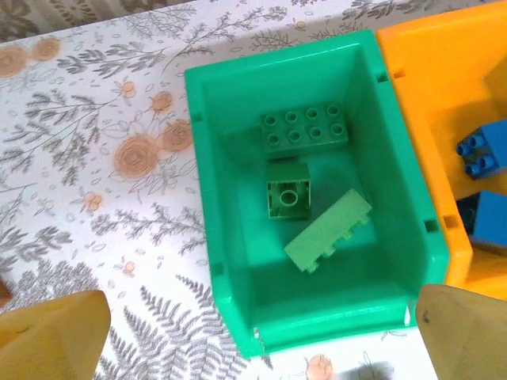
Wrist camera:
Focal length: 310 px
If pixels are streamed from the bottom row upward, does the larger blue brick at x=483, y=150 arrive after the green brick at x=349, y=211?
Yes

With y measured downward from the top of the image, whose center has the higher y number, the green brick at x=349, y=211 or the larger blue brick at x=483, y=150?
The green brick

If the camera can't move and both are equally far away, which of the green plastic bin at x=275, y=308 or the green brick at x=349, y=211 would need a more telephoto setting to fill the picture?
The green brick

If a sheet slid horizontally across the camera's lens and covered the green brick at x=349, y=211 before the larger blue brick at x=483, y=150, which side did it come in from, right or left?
Left

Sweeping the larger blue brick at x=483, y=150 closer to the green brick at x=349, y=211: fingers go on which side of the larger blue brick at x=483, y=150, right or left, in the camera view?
Right

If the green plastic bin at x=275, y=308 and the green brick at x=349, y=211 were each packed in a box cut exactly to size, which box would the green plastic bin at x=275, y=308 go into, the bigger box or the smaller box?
The bigger box

